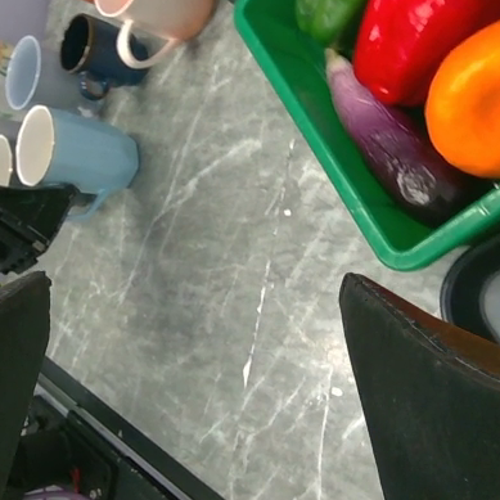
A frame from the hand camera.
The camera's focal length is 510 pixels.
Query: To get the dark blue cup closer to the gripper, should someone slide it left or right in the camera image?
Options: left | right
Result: right
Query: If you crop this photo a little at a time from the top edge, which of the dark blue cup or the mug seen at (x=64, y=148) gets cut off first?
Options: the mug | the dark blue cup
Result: the dark blue cup
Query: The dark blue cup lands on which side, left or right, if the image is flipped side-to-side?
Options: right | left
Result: right
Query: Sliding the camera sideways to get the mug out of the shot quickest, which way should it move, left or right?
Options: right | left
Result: right
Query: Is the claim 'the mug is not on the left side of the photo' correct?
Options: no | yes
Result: no
